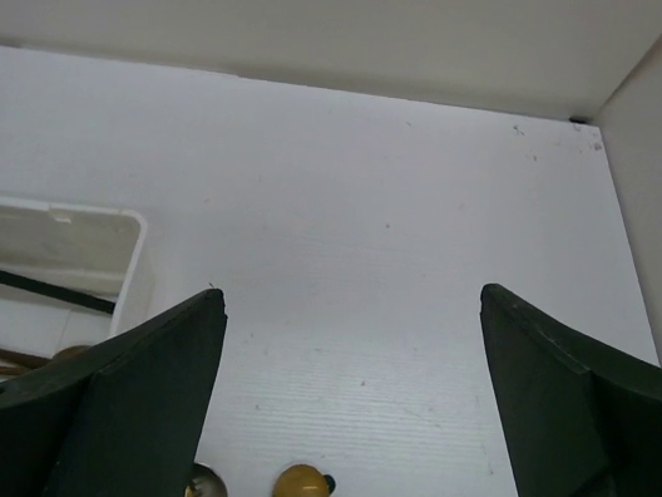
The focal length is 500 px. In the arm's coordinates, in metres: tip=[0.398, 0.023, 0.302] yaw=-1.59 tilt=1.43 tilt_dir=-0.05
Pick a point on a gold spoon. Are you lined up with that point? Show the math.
Gold spoon: at (301, 487)
Going straight down, the gripper lands at: (309, 445)
Error right in the picture ~ -0.005 m
Error up in the picture ~ -0.030 m
Picture right, in the arm's axes = (cos(yaw), sin(yaw)) = (cos(-1.59), sin(-1.59)) = (-0.019, -1.000)
Picture up, in the arm's axes = (-sin(yaw), cos(yaw)) = (1.000, -0.019)
Move = error right * picture right + error up * picture up = -0.005 * (-0.019, -1.000) + (-0.030) * (1.000, -0.019) = (-0.030, 0.006) m
New position = tip + move = (0.398, 0.023) + (-0.030, 0.006) = (0.368, 0.029) m
Distance to move = sqrt((-0.030)**2 + 0.006**2) = 0.031 m
Lined up (within 0.02 m)? 0.031 >= 0.02, so no
